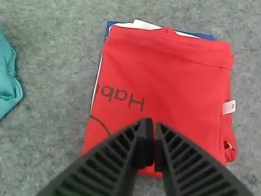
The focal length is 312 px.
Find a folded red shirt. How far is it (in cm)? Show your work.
Position in the image: (162, 98)
Opposite edges: (94, 85), (231, 96)
Apparent size = sqrt((231 - 94)^2 + (96 - 85)^2) = 137 px
Physical size ≈ 15.4 cm
Distance = focal length * physical size / apparent size = 312 * 15.4 / 137 = 35.1 cm
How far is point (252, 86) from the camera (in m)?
0.440
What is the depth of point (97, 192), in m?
0.092
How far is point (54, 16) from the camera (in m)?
0.405
